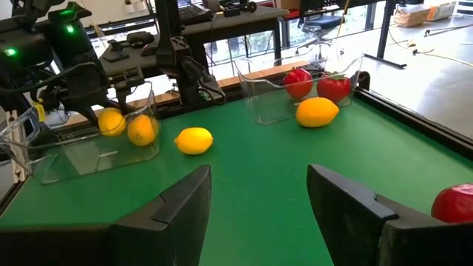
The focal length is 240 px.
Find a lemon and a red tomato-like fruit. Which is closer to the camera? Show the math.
Lemon: at (194, 140), depth ≈ 43.7 cm
Red tomato-like fruit: at (452, 207), depth ≈ 23.7 cm
Compare the depths: 23.7 < 43.7
Closer to the camera: red tomato-like fruit
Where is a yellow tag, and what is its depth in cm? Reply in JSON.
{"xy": [37, 104], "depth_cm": 40.2}
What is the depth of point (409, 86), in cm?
237.0
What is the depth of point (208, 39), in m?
0.904
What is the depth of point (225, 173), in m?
0.405
